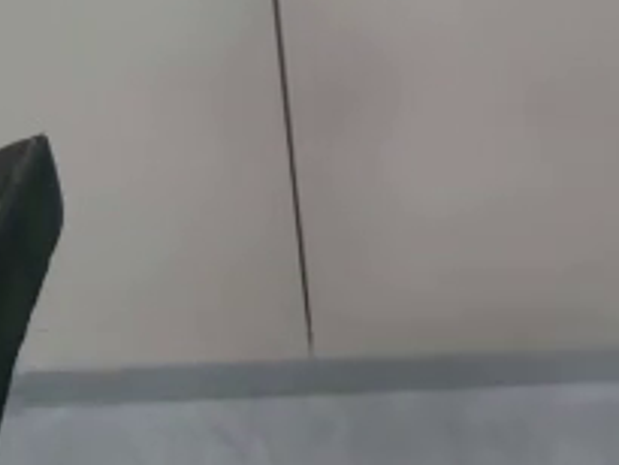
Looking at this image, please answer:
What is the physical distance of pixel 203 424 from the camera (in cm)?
93.6

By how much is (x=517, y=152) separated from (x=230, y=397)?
424 millimetres

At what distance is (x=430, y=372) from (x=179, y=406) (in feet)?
0.802

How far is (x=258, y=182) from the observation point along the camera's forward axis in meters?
0.681

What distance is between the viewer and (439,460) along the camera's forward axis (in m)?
0.884

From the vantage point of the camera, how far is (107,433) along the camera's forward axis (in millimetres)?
934

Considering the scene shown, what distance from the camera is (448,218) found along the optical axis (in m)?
0.707

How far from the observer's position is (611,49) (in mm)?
603

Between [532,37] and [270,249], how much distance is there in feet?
0.825

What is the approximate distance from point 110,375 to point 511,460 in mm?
381

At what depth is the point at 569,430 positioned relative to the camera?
89.2cm

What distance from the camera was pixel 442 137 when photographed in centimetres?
65.1

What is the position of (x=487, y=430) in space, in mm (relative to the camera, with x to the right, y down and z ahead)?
(165, 184, 902)

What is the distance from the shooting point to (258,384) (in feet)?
3.092

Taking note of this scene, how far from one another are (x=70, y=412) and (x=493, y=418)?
0.406 metres

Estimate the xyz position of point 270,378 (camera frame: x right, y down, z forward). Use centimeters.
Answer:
(-3.7, 14.0, 93.9)

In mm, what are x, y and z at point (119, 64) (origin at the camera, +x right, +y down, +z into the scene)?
(-118, -104, 608)
